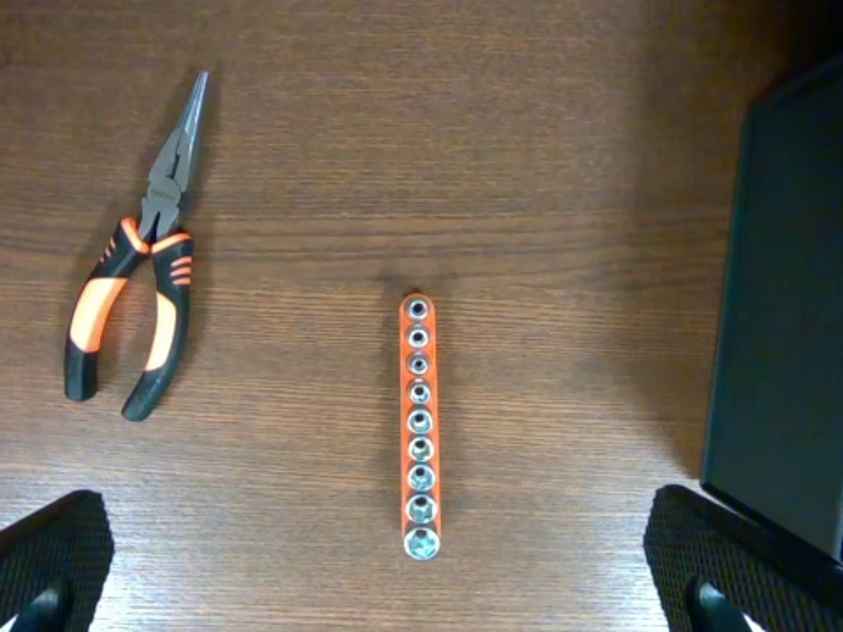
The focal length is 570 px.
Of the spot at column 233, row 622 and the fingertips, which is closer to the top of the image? The fingertips.
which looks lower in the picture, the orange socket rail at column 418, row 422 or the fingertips The fingertips.
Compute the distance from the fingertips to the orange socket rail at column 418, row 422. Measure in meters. 0.171 metres.
